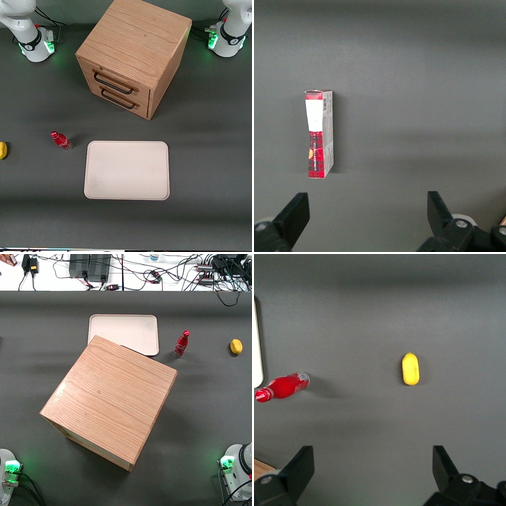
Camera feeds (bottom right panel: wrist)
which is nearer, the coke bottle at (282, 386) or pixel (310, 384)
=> coke bottle at (282, 386)
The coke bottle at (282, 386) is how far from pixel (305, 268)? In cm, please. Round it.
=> 32
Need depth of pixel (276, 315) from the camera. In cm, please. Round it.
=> 56
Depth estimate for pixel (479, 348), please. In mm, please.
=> 560
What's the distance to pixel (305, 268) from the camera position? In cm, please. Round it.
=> 54
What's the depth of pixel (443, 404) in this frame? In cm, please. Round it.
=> 59
